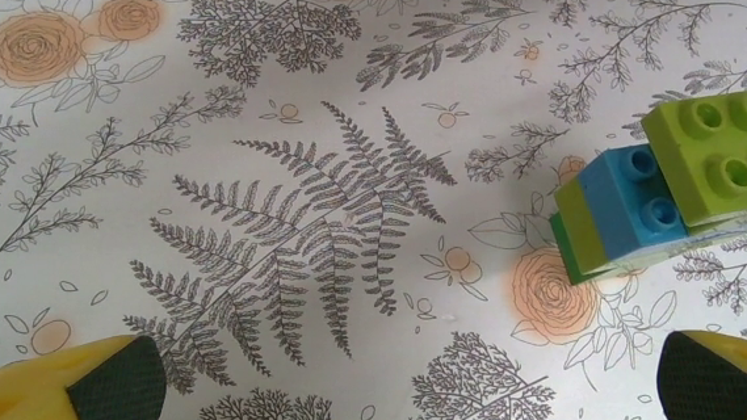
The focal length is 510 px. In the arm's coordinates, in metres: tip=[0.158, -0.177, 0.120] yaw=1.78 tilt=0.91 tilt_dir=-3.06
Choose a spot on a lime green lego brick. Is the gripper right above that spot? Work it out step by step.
Lime green lego brick: pixel (734, 152)
Where the gripper would land: (360, 385)
Offset right in the image ≈ 0.084 m
Offset up in the image ≈ 0.050 m
Image right, in the arm's axes = (cos(yaw), sin(yaw)) = (cos(1.78), sin(1.78)) = (-0.208, 0.978)
Image up, in the arm's axes = (-sin(yaw), cos(yaw)) = (-0.978, -0.208)
Move = offset right × image right + offset up × image up = 0.084 × (-0.208, 0.978) + 0.050 × (-0.978, -0.208) = (-0.066, 0.072) m
New position = tip + move = (0.158, -0.177) + (-0.066, 0.072) = (0.092, -0.105) m
Distance to move = √((-0.066)² + 0.072²) = 0.098 m
Lined up (within 0.02 m)? 0.098 ≥ 0.02, so no
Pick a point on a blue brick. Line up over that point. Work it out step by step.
Blue brick: pixel (636, 214)
Where the gripper would land: (360, 385)
Offset right in the image ≈ 0.073 m
Offset up in the image ≈ 0.043 m
Image right, in the arm's axes = (cos(yaw), sin(yaw)) = (cos(1.78), sin(1.78)) = (-0.208, 0.978)
Image up, in the arm's axes = (-sin(yaw), cos(yaw)) = (-0.978, -0.208)
Move = offset right × image right + offset up × image up = 0.073 × (-0.208, 0.978) + 0.043 × (-0.978, -0.208) = (-0.057, 0.062) m
New position = tip + move = (0.158, -0.177) + (-0.057, 0.062) = (0.101, -0.115) m
Distance to move = √((-0.057)² + 0.062²) = 0.084 m
Lined up before the move (within 0.02 m)? 0.084 ≥ 0.02, so no
